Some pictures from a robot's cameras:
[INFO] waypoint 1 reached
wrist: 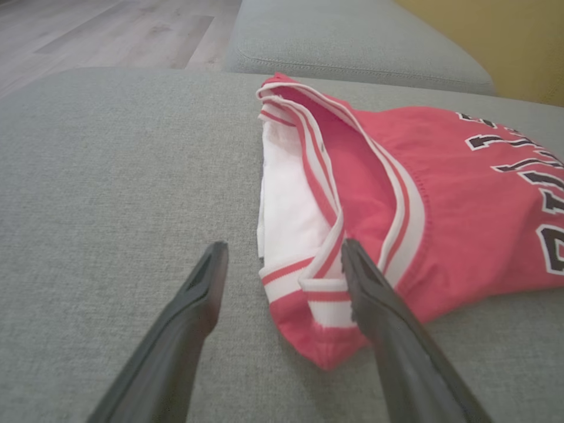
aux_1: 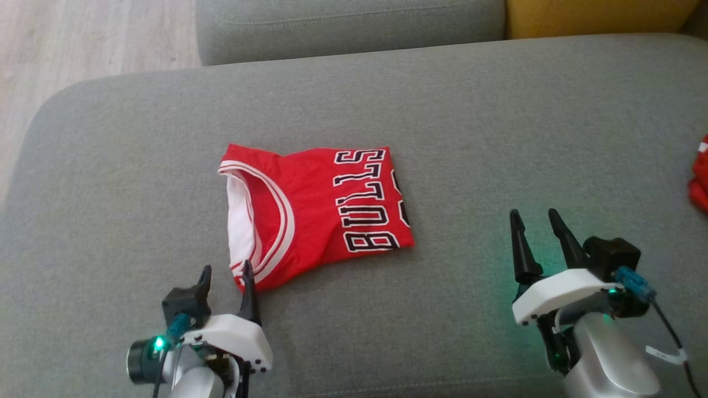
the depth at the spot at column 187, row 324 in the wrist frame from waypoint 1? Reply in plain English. From the lens, the spot at column 187, row 324 in the wrist frame from waypoint 1 is about 7.1 cm away.
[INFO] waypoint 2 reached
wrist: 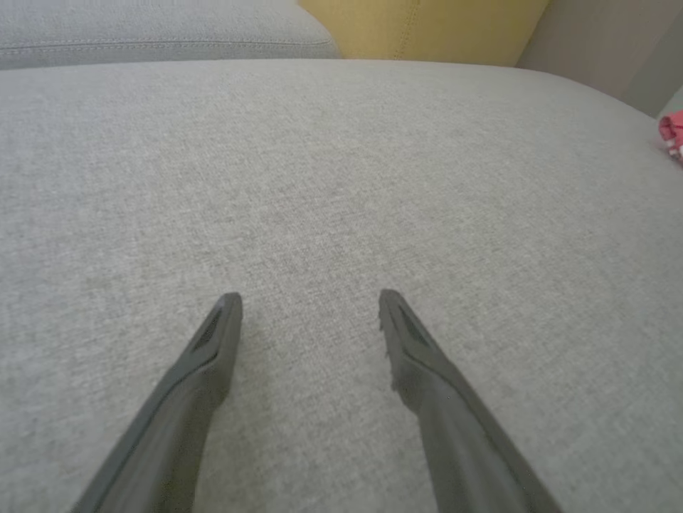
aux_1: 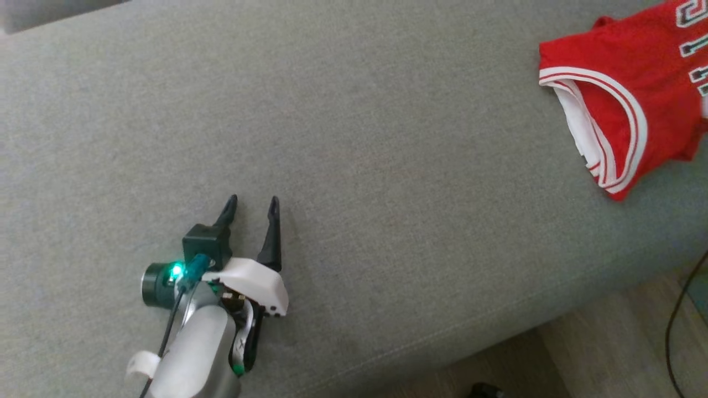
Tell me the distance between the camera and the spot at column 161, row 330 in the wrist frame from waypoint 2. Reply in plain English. The depth at the spot at column 161, row 330 in the wrist frame from waypoint 2 is 10.1 cm.
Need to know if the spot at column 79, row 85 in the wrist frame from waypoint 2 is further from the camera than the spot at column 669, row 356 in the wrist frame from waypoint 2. yes
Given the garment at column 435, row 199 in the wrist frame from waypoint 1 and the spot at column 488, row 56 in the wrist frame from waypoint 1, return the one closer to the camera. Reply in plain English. Of the garment at column 435, row 199 in the wrist frame from waypoint 1 and the spot at column 488, row 56 in the wrist frame from waypoint 1, the shallower in depth is the garment at column 435, row 199 in the wrist frame from waypoint 1.
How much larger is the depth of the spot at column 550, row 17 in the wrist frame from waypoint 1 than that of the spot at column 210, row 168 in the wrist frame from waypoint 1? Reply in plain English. Behind the spot at column 210, row 168 in the wrist frame from waypoint 1, at a greater camera distance, sits the spot at column 550, row 17 in the wrist frame from waypoint 1, by 30.0 cm.
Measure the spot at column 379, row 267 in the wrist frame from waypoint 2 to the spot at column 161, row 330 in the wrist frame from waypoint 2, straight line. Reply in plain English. From the spot at column 379, row 267 in the wrist frame from waypoint 2 to the spot at column 161, row 330 in the wrist frame from waypoint 2 it is 8.2 cm.
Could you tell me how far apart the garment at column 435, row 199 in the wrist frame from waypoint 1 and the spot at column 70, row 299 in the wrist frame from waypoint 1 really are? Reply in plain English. distance from the garment at column 435, row 199 in the wrist frame from waypoint 1 to the spot at column 70, row 299 in the wrist frame from waypoint 1 is roughly 19.2 cm
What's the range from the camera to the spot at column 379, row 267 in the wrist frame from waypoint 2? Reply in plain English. The distance between the lens and the spot at column 379, row 267 in the wrist frame from waypoint 2 is 14.1 cm.
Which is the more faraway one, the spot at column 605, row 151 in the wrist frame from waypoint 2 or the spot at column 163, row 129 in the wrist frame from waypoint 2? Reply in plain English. Ranking the spot at column 605, row 151 in the wrist frame from waypoint 2 and the spot at column 163, row 129 in the wrist frame from waypoint 2 by depth, the farther comes out as the spot at column 605, row 151 in the wrist frame from waypoint 2.
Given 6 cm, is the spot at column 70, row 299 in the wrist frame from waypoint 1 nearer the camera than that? no
